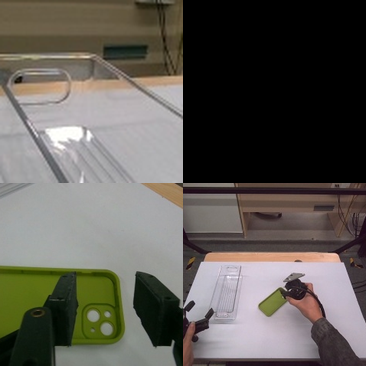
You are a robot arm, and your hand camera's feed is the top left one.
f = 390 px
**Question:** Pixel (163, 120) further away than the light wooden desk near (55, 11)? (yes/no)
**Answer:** No.

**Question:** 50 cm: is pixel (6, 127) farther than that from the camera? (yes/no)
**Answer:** No.

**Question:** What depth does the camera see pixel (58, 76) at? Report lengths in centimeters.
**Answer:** Approximately 35.4 cm.

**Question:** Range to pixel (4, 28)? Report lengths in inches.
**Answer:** Approximately 59.4 in.

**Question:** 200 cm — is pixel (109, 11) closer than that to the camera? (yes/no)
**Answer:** Yes.

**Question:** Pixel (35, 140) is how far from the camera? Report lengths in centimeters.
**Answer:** Approximately 18.7 cm.

